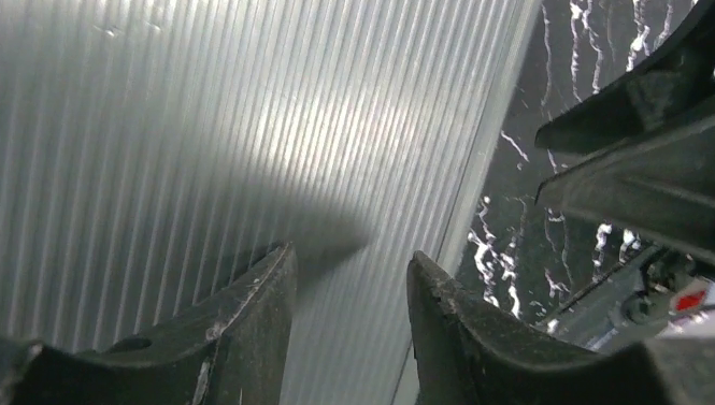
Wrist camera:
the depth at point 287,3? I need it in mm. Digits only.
127
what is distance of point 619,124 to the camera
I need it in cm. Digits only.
25.8
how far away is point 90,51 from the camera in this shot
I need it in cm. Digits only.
10.6
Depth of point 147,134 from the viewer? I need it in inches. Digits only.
4.6
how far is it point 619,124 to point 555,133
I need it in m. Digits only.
0.034
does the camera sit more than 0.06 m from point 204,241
Yes
